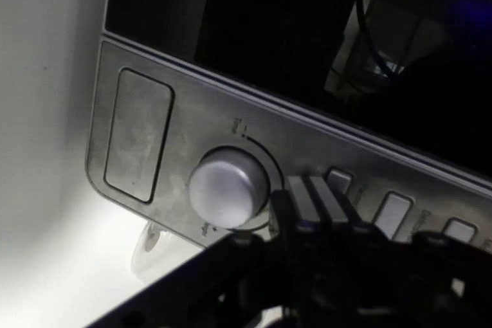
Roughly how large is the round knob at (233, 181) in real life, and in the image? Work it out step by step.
Physical size: about 3.3 cm
Edge pixels: (207, 221), (250, 156)
Size in the image = sqrt((250 - 207)^2 + (221 - 156)^2) = 78 px
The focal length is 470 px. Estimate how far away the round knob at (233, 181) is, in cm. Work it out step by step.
Distance = focal length * physical size / size in the image = 470 * 3.3 / 78 = 19.9 cm
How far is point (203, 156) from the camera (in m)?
0.195
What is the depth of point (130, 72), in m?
0.197
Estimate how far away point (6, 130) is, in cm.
18.7
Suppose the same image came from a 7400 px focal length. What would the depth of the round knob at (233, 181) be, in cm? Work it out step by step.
Distance = focal length * physical size / size in the image = 7400 * 3.3 / 78 = 313.1 cm
